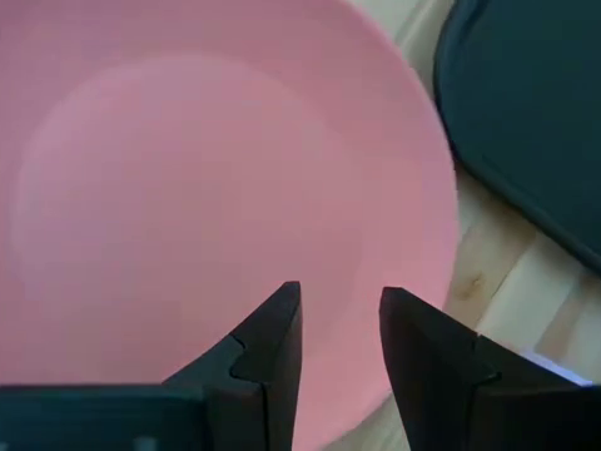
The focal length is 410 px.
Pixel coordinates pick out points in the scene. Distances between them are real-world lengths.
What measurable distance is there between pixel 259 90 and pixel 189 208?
0.07 m

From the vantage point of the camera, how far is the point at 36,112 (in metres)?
0.19

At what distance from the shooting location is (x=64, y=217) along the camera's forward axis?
0.650 feet

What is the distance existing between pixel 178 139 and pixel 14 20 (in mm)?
89

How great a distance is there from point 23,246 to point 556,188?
30.0 centimetres

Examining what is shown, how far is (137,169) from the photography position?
0.666 ft

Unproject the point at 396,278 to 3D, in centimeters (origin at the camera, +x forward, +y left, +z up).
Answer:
(23.5, -5.6, -3.1)

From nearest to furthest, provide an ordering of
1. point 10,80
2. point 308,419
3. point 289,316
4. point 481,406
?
1. point 481,406
2. point 289,316
3. point 10,80
4. point 308,419

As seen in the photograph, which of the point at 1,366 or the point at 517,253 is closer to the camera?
the point at 1,366

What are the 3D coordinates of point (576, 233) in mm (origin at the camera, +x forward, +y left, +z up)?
(254, -176, -5)

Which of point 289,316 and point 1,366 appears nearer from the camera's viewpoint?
point 289,316

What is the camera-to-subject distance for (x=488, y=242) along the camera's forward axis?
24.5 centimetres

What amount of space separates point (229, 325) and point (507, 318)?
17.2cm

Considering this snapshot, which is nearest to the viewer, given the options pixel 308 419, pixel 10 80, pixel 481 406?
pixel 481 406

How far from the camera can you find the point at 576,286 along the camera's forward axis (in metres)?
0.26

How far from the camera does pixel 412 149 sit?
23.0 cm

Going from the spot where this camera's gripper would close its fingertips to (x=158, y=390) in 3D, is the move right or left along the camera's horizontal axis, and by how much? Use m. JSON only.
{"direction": "left", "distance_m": 0.024}

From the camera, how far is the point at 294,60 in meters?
0.21

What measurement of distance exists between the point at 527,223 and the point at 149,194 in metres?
0.22

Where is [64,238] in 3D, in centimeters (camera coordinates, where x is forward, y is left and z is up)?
(19.9, 11.6, -0.6)

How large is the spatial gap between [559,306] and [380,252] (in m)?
0.13

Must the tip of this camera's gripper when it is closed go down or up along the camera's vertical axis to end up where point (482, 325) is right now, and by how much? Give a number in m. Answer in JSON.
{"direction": "down", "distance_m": 0.042}

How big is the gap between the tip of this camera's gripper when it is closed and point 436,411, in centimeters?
4.2

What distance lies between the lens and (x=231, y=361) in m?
0.07

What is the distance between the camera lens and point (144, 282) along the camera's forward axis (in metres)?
0.21

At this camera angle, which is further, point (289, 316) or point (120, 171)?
point (120, 171)

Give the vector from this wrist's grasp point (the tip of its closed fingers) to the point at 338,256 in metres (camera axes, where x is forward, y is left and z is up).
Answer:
(0.118, -0.010, 0.003)
